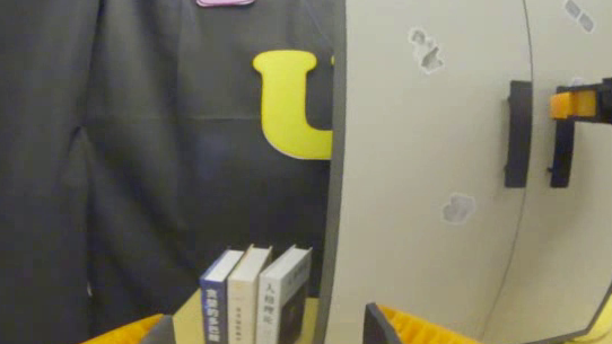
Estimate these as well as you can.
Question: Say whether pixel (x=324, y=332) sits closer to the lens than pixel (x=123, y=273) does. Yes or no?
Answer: Yes.

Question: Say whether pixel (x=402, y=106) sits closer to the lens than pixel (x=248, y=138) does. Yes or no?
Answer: Yes.

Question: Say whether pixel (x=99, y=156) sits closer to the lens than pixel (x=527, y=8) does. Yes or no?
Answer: No.

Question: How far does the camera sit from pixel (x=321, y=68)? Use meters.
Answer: Around 1.002 m.

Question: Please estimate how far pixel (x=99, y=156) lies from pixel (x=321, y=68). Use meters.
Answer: Around 0.753 m.

